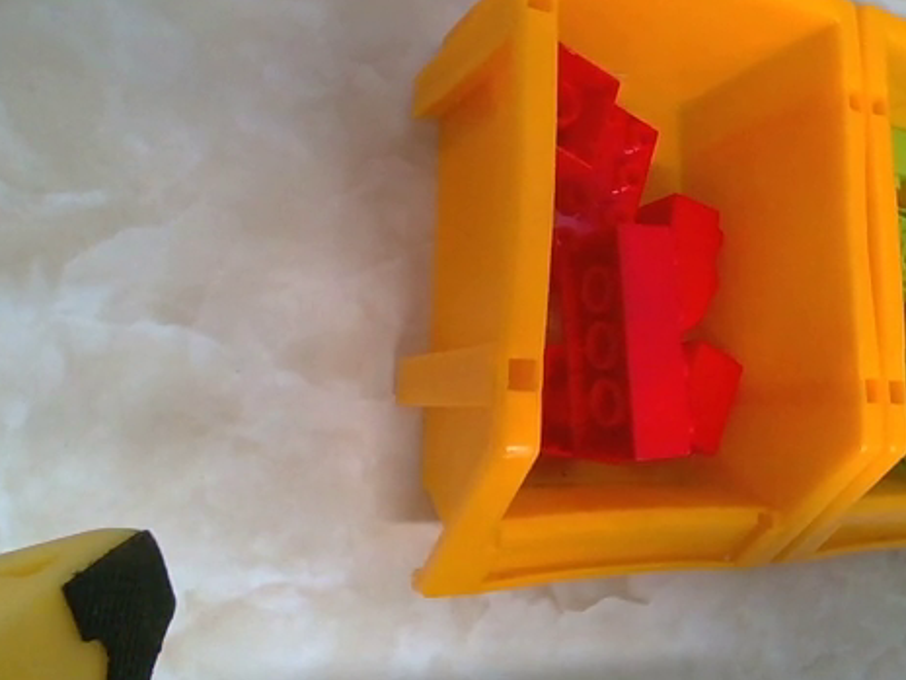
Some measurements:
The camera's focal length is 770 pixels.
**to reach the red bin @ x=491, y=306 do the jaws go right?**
No.

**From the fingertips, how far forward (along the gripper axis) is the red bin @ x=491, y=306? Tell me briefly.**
Looks like 8.9 cm.

